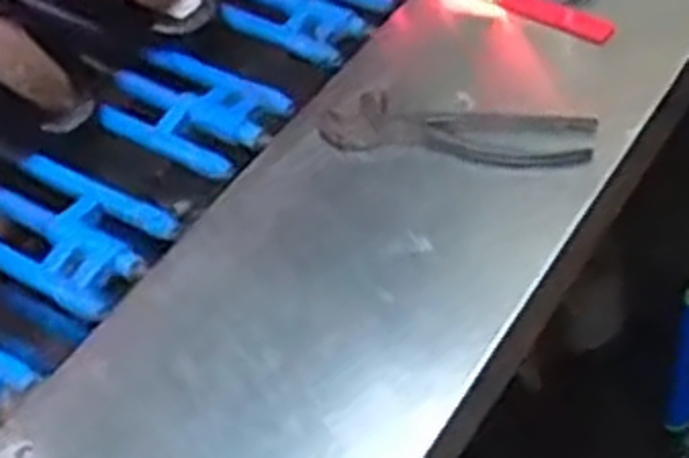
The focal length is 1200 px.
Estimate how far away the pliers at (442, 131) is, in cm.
86.3
